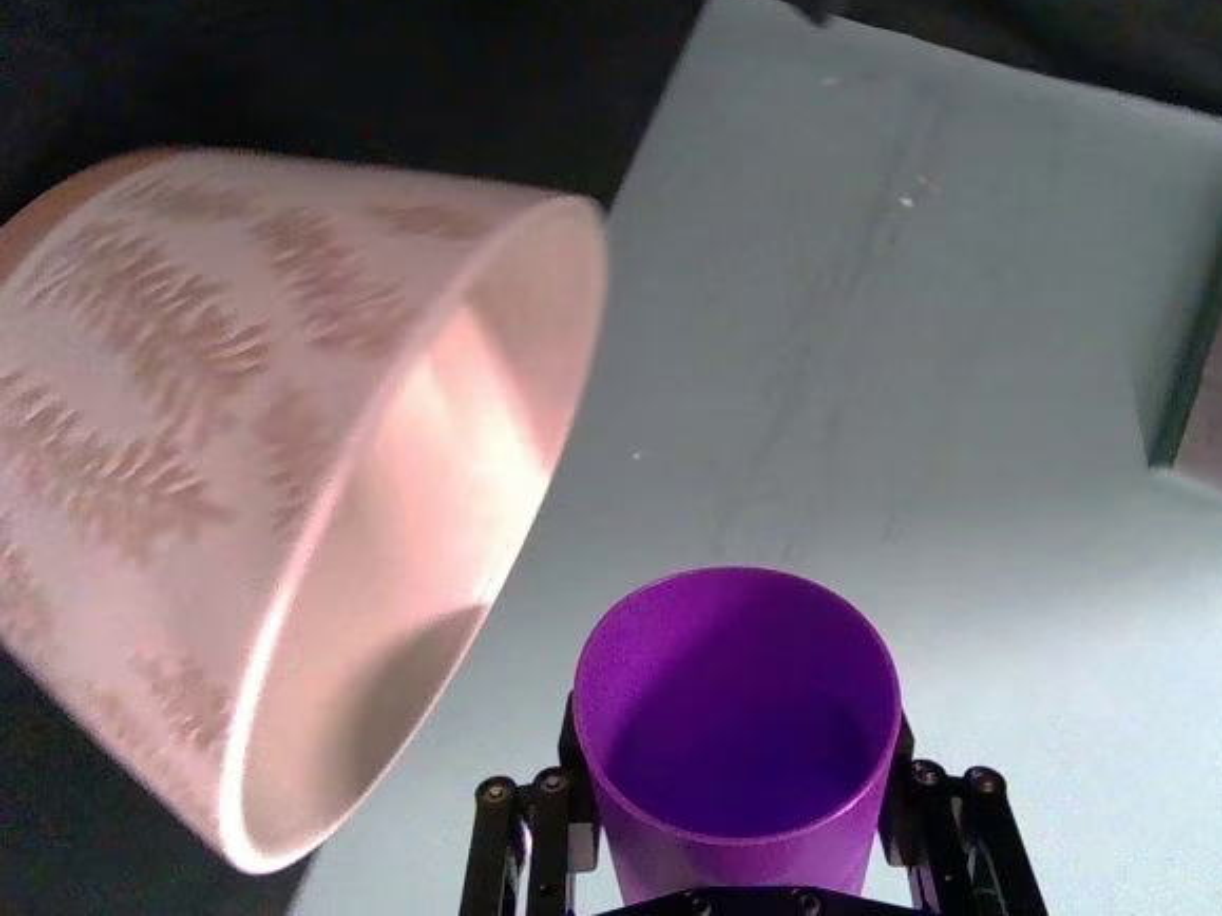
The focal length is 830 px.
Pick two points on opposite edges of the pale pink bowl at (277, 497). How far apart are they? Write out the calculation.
True size ≈ 11.8 cm
Opposite edges: (236, 866), (314, 161)
Size in the image = √((314 − 236)² + (866 − 161)²) = 709 px
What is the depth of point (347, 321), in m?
0.11
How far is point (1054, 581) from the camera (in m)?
0.74
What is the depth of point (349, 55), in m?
0.20
